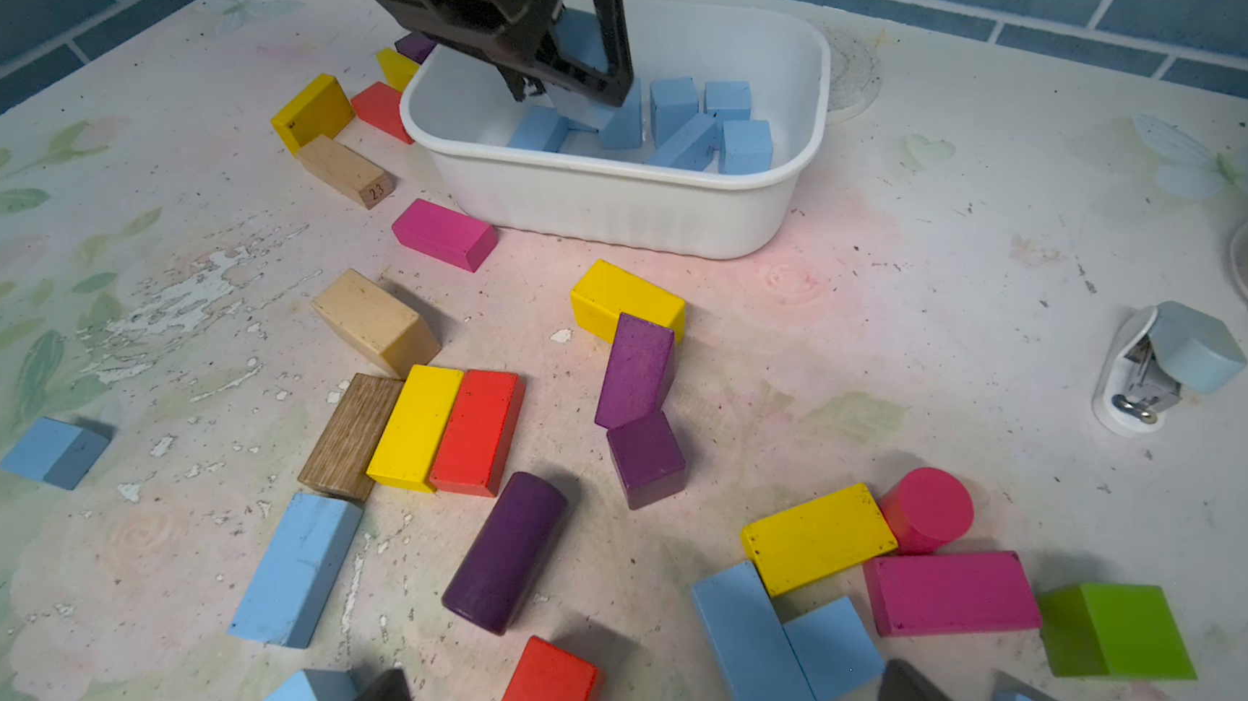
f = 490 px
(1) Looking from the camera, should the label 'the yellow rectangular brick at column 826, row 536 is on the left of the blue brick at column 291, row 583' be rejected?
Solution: yes
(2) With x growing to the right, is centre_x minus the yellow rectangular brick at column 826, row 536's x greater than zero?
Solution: no
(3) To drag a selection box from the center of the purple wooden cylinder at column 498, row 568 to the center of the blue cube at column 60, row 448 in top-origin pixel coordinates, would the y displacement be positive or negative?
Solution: negative
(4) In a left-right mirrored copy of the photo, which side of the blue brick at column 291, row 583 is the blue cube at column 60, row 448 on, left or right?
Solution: right
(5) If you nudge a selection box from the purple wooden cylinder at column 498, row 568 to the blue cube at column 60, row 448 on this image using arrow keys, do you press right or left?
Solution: left
